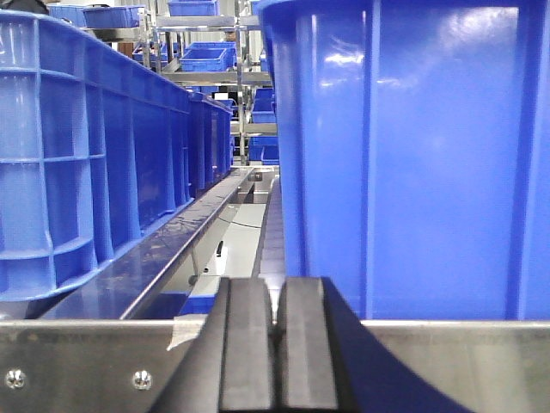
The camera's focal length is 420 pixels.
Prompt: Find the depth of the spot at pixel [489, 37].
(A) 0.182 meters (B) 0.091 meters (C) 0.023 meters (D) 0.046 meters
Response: A

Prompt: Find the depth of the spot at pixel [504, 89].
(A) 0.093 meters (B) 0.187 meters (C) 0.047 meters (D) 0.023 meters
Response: B

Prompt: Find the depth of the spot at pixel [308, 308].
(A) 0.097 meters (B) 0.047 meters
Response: A

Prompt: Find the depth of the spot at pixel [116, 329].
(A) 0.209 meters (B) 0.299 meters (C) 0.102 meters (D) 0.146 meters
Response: A

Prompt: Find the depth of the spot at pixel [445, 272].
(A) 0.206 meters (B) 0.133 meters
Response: A

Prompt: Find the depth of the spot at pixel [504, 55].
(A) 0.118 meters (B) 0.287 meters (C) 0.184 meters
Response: C

